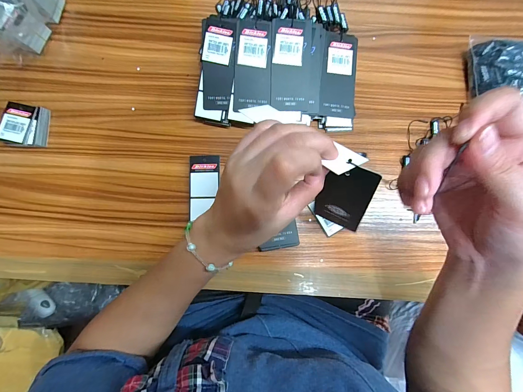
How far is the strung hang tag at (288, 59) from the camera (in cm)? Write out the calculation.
Edges: (292, 19), (288, 111)
Actual size ≈ 11.6 cm
Size in pixels = √((292 − 288)² + (111 − 19)²) = 92 px
Focal length ≈ 260 px
Distance from the camera = focal length × actual size ÷ size in pixels = 260 × 11.6 ÷ 92 = 32.8 cm
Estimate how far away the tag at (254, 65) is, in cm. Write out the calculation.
Edges: (254, 19), (251, 107)
Actual size ≈ 11.1 cm
Size in pixels = √((254 − 251)² + (107 − 19)²) = 88 px
Distance from the camera = focal length × actual size ÷ size in pixels = 260 × 11.1 ÷ 88 = 32.8 cm
